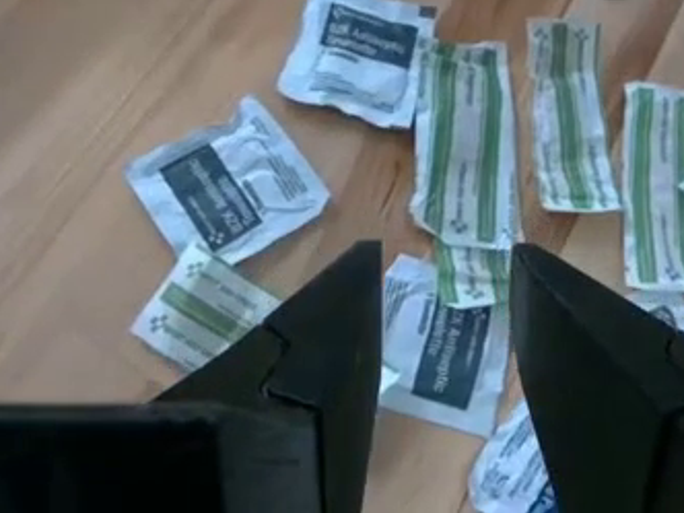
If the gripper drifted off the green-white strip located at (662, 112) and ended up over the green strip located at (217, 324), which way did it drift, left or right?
left
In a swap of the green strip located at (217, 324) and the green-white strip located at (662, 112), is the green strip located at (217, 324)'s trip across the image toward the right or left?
right
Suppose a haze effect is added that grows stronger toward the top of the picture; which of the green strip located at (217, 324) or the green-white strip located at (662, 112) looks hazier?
the green-white strip
